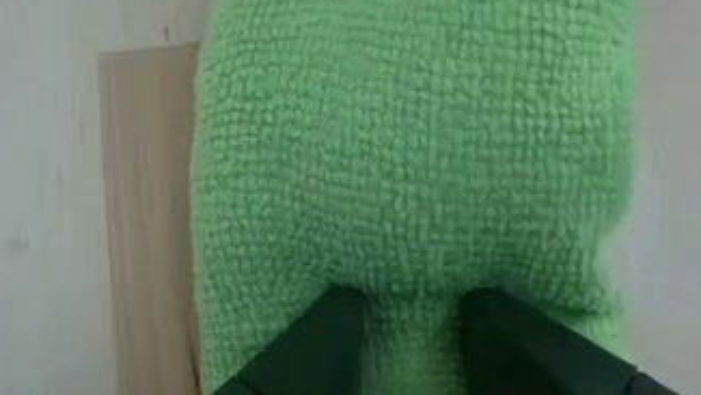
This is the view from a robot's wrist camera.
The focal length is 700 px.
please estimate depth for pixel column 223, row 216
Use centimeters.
~9.7 centimeters
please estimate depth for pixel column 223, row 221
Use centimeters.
~9.7 centimeters
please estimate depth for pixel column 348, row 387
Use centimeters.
~8.4 centimeters
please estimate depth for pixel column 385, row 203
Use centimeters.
~9.4 centimeters
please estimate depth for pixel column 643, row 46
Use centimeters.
~12.3 centimeters
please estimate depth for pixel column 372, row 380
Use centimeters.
~9.6 centimeters
